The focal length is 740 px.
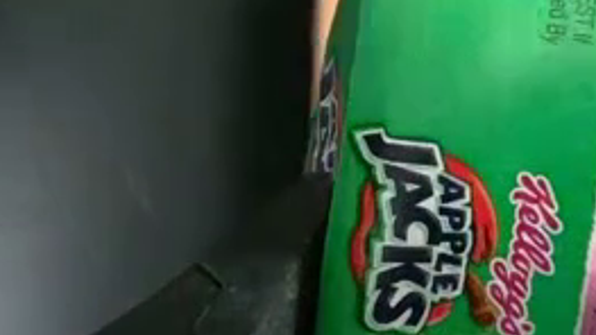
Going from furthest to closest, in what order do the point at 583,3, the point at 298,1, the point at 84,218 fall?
1. the point at 298,1
2. the point at 84,218
3. the point at 583,3

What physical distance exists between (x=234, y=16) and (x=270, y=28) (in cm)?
2.0

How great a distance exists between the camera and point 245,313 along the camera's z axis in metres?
0.069

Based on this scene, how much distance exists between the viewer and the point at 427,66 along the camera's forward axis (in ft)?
0.245

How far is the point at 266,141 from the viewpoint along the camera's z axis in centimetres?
37.8

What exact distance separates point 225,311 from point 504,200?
0.097 ft

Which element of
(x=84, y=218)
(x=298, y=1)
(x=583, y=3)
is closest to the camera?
(x=583, y=3)

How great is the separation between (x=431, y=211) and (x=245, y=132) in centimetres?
30.4

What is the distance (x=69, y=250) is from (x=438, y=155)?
11.85 inches

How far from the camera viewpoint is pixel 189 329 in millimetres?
66

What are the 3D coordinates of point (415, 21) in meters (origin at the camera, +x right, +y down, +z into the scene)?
(0.012, -0.015, 0.075)

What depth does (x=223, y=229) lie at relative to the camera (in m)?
0.365

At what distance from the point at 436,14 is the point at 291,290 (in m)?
0.032

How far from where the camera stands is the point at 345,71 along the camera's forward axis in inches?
3.14

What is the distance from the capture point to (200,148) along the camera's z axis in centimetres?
37.1

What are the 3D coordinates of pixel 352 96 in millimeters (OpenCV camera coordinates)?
(6, -7, 76)

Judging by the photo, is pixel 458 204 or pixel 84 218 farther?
pixel 84 218

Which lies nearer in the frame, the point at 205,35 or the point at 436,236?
the point at 436,236

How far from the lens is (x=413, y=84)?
7.5cm

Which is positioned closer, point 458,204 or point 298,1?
point 458,204

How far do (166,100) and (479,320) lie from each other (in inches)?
12.23

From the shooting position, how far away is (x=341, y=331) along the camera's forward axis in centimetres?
7.9

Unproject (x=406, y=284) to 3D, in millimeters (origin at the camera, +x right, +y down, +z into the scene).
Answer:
(11, 12, 77)
